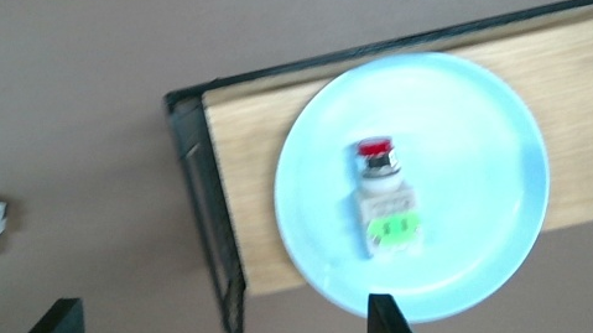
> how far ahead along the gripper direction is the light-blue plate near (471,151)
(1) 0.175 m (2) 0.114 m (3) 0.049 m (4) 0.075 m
(1) 0.175 m
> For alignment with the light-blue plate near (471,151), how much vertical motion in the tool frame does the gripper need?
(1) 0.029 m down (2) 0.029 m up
(2) 0.029 m up
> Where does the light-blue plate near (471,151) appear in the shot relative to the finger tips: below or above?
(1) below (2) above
(2) above
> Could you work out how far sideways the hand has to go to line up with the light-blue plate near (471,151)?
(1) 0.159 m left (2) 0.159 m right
(2) 0.159 m right
